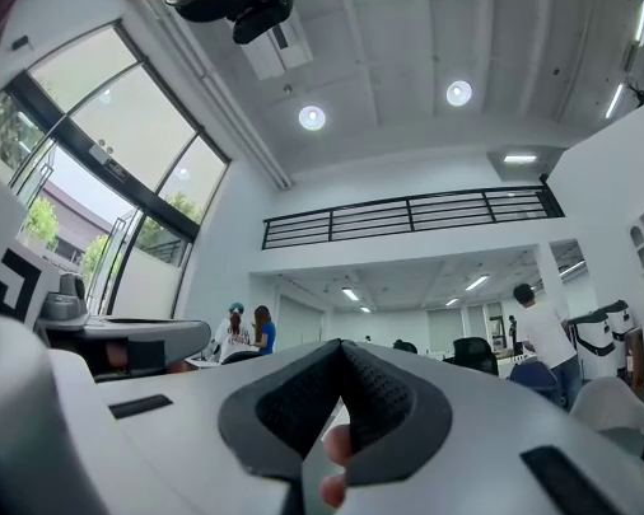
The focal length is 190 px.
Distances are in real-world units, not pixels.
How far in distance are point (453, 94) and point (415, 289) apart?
453.7 cm

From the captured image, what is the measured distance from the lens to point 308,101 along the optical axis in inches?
143.00

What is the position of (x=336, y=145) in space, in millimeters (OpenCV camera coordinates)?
(318, -2782, 4325)

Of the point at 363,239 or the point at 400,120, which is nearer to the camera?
the point at 363,239

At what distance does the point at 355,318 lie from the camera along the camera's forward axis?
278.53 inches

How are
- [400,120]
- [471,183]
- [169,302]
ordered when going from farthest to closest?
1. [400,120]
2. [471,183]
3. [169,302]

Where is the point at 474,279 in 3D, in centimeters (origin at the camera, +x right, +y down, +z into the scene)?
(384.7, 59.3, 400.2)

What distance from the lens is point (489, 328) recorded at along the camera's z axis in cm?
536.0

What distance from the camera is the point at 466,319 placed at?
5593 millimetres

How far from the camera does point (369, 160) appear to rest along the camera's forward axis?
3836 millimetres

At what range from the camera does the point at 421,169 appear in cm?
347.9

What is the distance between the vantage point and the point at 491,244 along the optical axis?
2230 millimetres

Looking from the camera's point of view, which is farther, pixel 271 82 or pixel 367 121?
pixel 367 121

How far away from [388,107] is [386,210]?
280.4 cm

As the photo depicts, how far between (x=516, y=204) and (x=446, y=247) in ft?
6.083

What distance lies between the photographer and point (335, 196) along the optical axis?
399.8 cm

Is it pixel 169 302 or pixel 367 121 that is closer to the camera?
pixel 169 302

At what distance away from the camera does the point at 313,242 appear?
3622mm

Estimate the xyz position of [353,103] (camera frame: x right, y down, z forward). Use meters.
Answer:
(0.636, -3.531, 3.614)

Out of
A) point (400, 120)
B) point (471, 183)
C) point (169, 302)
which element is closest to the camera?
point (169, 302)

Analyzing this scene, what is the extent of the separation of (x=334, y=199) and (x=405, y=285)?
2723 mm

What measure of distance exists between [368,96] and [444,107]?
1977 millimetres

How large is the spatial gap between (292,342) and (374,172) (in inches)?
186.67
